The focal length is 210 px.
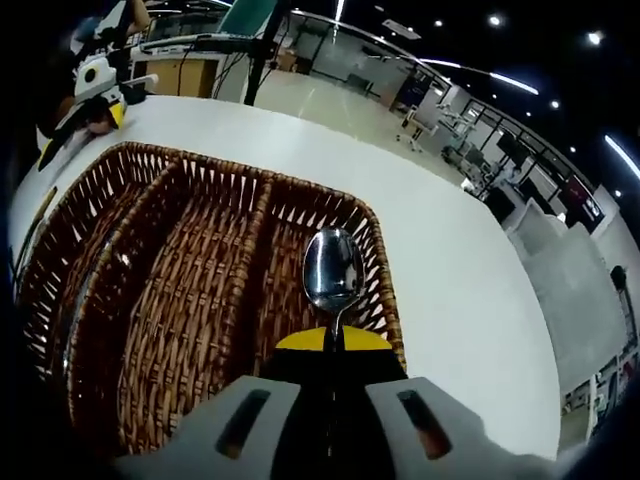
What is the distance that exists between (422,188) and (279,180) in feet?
1.220

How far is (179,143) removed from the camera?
202mm

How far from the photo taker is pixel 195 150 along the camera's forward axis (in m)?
0.207

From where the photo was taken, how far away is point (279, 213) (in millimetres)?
183

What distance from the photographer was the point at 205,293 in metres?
0.122

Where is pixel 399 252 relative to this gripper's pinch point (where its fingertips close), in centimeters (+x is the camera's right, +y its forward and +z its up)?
(7.3, 12.2, 3.2)

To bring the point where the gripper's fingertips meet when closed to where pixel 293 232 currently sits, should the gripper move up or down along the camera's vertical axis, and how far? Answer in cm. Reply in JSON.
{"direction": "up", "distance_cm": 5.6}

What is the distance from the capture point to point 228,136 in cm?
25.1

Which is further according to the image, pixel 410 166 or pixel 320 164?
pixel 410 166

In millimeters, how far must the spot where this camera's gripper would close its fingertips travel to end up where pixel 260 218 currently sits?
88

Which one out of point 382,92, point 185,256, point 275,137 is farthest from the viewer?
point 382,92

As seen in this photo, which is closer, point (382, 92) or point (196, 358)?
point (196, 358)

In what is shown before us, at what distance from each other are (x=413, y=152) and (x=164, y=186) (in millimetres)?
4030

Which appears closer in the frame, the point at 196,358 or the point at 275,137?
the point at 196,358

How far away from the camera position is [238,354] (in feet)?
0.351

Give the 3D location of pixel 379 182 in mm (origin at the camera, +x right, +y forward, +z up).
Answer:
(83, 345, 86)

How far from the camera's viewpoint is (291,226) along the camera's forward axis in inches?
7.59

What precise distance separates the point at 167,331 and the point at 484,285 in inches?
17.55

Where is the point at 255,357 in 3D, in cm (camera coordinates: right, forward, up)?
(-4.8, 11.2, -8.0)

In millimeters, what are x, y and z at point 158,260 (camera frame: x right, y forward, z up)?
(-123, 113, -20)

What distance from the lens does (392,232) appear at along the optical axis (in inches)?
10.56

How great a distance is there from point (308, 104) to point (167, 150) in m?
3.249

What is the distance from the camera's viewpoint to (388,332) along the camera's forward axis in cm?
11.7

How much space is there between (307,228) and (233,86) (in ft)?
7.466

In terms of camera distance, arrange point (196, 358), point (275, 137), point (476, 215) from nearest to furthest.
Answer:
point (196, 358) → point (275, 137) → point (476, 215)

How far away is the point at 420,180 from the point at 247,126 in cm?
39.0

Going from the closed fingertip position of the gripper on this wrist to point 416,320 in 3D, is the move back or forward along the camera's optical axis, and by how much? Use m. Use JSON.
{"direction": "forward", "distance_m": 0.065}
